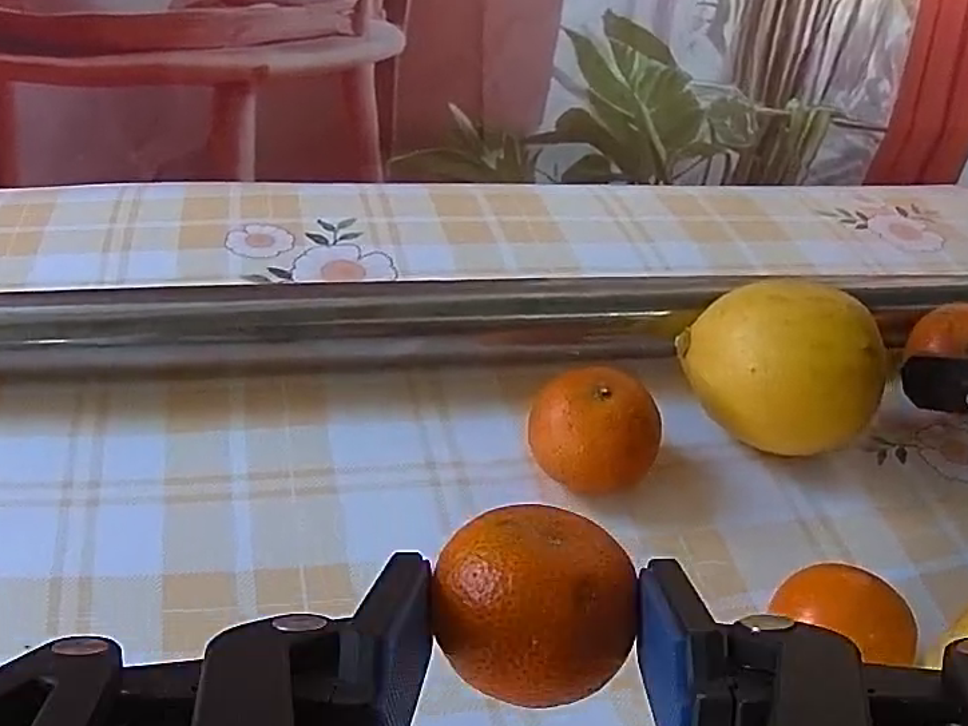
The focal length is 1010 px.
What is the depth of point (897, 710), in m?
0.09
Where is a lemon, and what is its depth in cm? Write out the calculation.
Pixel: (788, 363)
Endpoints: (696, 395), (882, 338)
Apparent size = sqrt((882 - 696)^2 + (395 - 338)^2) = 195 px
Physical size ≈ 5.9 cm
Distance = focal length * physical size / apparent size = 1010 * 5.9 / 195 = 30.6 cm
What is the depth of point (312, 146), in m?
0.72
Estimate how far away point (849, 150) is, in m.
0.79
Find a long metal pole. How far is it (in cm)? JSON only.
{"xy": [194, 326], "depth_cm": 29.3}
